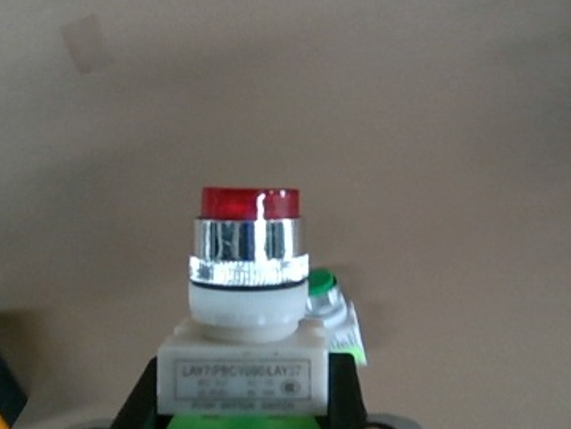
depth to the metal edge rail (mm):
not found
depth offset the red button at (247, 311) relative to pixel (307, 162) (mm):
-219
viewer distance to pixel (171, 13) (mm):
333
